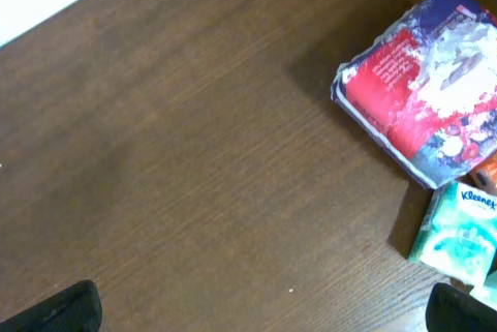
Going 8 centimeters along the direction the fingers point: short of the green wipes pack located at (458, 237) still? Yes or no?
Answer:
Yes
is the green wipes pack located at (458, 237) more right than the gripper fingers
Yes or no?
Answer:
Yes
